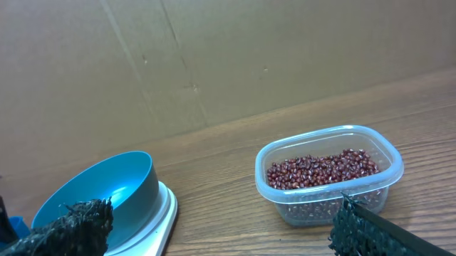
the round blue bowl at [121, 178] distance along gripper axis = 25.8 centimeters
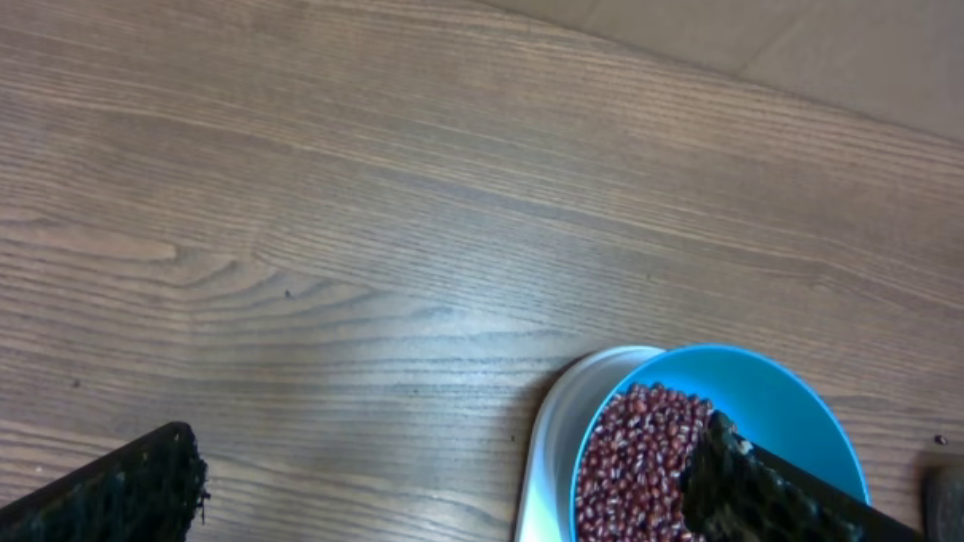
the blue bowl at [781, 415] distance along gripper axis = 16.2 centimeters
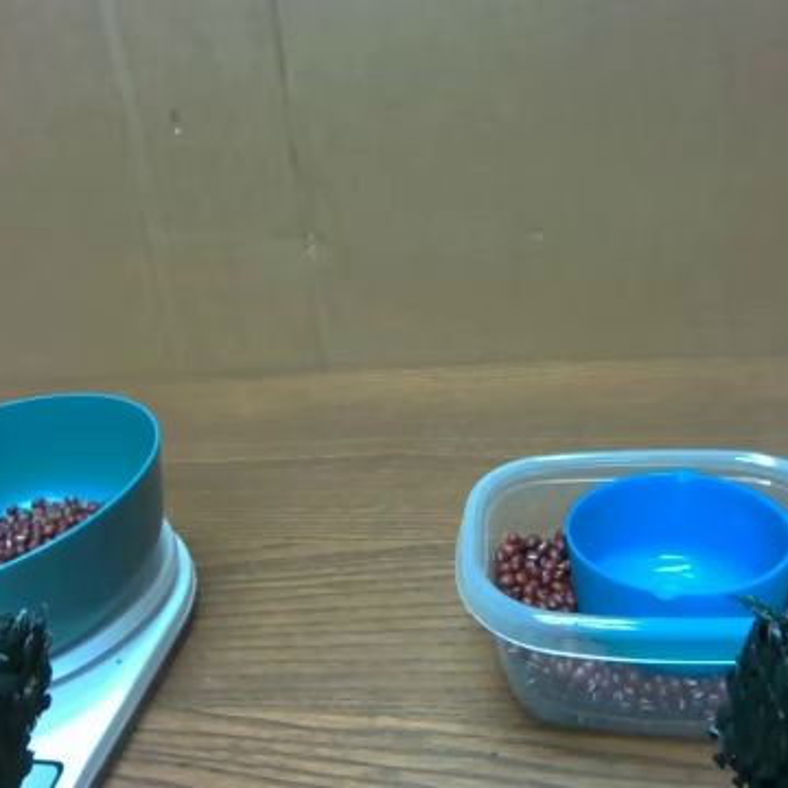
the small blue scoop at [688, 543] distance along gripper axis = 19.3 centimeters
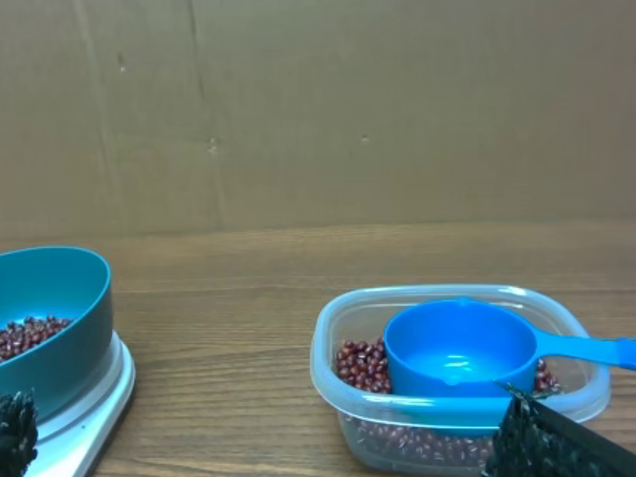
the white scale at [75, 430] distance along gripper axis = 16.3 centimeters
